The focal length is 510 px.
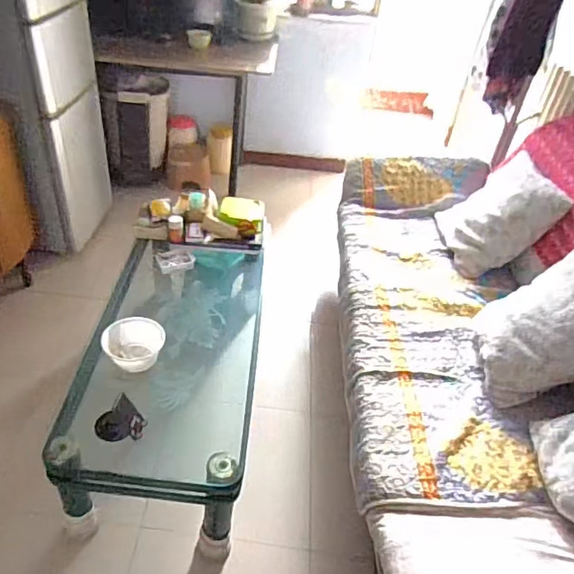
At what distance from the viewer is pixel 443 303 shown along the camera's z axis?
1908mm

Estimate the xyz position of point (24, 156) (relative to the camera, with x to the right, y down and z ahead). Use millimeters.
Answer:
(-1150, -569, 2175)

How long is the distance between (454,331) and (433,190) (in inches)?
32.57

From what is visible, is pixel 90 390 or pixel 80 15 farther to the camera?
pixel 80 15

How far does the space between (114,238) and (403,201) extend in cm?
149.4

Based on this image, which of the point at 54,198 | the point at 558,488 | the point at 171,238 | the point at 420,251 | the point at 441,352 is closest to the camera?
the point at 558,488

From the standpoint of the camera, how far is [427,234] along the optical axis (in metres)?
2.224

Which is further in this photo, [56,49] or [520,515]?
[56,49]

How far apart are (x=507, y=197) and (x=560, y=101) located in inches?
25.10

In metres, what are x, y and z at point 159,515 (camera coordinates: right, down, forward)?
(-0.372, 0.665, 1.410)

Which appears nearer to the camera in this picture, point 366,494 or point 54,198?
point 366,494

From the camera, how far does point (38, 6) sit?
6.285 feet

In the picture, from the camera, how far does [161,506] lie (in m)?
1.419

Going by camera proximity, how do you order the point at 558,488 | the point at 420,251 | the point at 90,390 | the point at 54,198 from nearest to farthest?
the point at 558,488, the point at 90,390, the point at 420,251, the point at 54,198

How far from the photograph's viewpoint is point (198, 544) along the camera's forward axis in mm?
1387

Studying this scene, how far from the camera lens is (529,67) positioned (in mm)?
2367

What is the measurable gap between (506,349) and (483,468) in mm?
367

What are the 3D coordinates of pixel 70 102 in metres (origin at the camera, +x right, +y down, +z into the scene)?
(-0.970, -0.818, 2.256)

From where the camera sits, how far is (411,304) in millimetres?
1873

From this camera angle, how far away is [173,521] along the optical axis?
1408 mm

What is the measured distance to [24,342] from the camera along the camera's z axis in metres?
2.328

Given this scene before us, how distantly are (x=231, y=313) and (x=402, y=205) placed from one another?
1.054 meters

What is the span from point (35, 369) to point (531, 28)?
2.657 m
